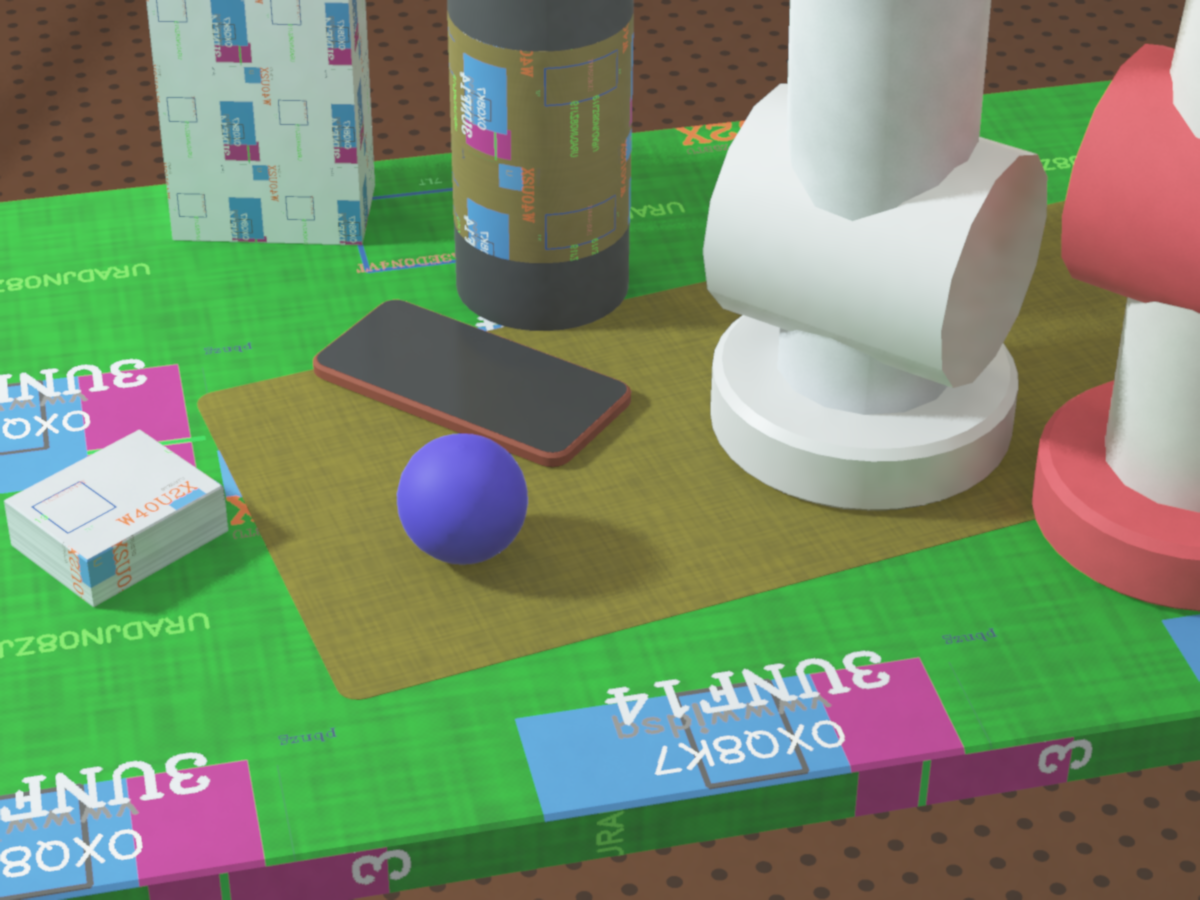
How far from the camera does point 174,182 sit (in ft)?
4.297

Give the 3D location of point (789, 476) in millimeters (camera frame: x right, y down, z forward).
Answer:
(85, 12, 1150)

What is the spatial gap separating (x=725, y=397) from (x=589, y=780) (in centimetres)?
22.7

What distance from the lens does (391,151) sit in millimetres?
3263

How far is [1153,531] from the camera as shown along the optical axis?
1087mm

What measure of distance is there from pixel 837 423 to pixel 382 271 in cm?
28.3

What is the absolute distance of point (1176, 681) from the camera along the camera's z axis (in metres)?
1.064

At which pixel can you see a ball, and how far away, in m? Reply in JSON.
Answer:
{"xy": [462, 499], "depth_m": 1.083}

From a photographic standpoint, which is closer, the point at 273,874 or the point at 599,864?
the point at 273,874

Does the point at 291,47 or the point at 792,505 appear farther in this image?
the point at 291,47

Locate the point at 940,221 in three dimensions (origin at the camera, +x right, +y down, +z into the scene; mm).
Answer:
(143, -96, 1076)

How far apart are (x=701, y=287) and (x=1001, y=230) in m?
0.228

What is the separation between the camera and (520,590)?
1.107m

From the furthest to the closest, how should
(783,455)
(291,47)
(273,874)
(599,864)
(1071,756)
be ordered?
1. (599,864)
2. (291,47)
3. (783,455)
4. (1071,756)
5. (273,874)

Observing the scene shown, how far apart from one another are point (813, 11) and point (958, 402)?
0.687ft

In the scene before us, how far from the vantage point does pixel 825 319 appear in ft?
3.671

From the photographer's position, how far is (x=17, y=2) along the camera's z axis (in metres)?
3.584

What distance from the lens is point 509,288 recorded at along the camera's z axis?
125.5 centimetres
